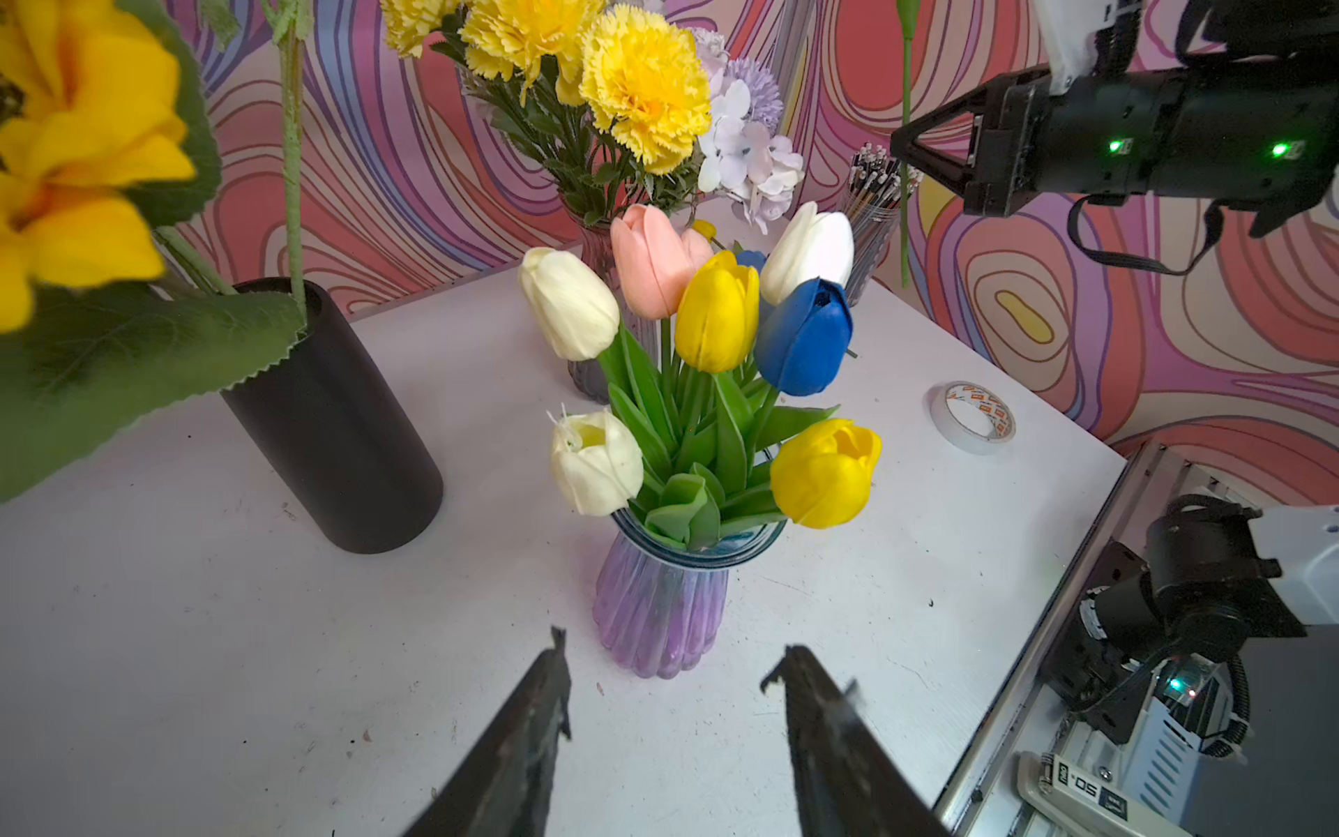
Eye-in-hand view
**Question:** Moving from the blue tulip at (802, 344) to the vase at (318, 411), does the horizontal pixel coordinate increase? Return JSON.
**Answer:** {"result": "no"}

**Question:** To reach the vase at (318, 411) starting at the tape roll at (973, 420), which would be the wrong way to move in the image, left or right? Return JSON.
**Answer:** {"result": "right"}

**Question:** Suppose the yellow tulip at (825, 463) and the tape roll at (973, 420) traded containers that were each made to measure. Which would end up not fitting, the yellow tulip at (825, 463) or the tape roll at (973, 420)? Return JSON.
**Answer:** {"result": "the tape roll"}

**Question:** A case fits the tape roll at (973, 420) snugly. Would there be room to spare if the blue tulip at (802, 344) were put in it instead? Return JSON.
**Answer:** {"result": "yes"}

